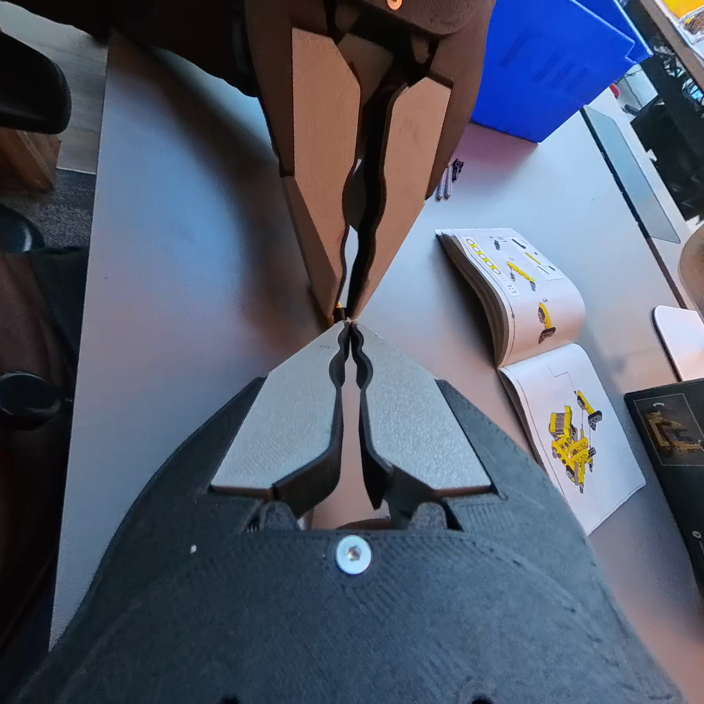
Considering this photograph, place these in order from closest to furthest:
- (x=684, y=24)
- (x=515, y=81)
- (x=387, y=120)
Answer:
(x=387, y=120) → (x=515, y=81) → (x=684, y=24)

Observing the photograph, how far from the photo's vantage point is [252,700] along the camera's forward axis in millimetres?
36

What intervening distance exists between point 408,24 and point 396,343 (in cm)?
13.8

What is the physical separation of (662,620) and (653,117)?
2.376 metres

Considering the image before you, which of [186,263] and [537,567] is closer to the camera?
[537,567]

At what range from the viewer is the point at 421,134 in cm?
12.0

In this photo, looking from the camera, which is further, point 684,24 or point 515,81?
point 684,24

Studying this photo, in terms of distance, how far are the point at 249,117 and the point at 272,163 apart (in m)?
0.039

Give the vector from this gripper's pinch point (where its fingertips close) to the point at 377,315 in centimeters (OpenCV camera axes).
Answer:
(1.7, -1.0, 3.7)

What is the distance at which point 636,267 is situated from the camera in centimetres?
35.7

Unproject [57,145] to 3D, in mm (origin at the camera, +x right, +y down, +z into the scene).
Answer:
(-854, -599, 858)

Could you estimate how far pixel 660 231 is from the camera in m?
0.427

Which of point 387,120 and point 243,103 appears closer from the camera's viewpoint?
point 387,120

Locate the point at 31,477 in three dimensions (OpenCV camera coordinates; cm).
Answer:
(-17.8, 7.0, 16.4)

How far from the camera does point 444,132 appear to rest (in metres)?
0.124

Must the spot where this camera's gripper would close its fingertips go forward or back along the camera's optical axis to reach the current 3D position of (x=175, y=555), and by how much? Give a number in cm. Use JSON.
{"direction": "back", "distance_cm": 10.0}

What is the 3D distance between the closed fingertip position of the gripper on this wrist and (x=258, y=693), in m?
0.130

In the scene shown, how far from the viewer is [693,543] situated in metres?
0.223

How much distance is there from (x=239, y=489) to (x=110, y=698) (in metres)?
0.031

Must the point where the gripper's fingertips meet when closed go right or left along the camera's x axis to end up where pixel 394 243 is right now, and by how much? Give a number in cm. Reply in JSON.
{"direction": "right", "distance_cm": 2.0}

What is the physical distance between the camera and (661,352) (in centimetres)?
31.3

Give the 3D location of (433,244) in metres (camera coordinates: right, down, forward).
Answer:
(0.064, -0.084, 0.232)

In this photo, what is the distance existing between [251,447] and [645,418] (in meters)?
0.324

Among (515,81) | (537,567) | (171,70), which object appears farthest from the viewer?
(515,81)

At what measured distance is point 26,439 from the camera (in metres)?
0.162

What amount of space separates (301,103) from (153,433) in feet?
0.457

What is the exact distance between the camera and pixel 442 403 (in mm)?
87
